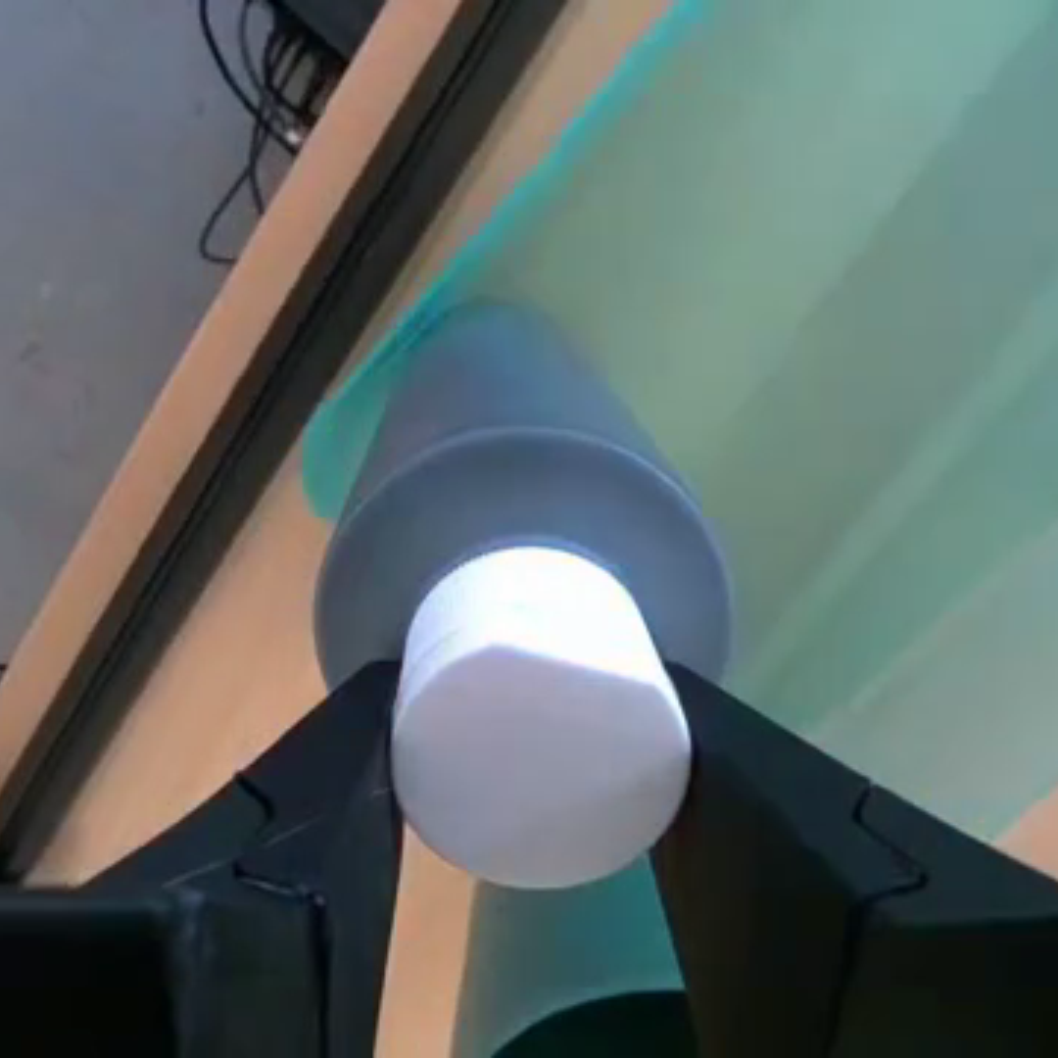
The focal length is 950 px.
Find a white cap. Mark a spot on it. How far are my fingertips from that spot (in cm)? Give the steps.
Where the fingertips would meet: at (517, 704), depth ≈ 11.0 cm
White cap: at (542, 730), depth ≈ 8.4 cm
Forward = object depth - fingertip depth = 8.4 - 11.0 = -2.6 cm
Right of the fingertips ≈ 0.0 cm
Down from the fingertips ≈ -0.2 cm
Distance = √(forward² + right² + down²) = √((-2.6)² + 0.0² + (-0.2)²) = 2.6 cm
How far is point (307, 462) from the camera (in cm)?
26.9
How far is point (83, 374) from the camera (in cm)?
108.6
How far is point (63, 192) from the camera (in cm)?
103.4
